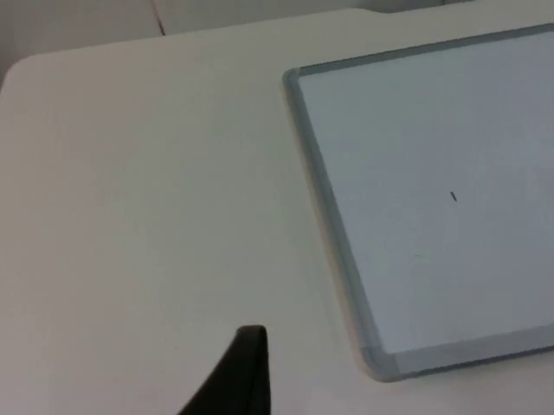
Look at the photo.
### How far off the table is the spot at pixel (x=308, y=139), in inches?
approx. 0.0 in

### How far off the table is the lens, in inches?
approx. 14.9 in

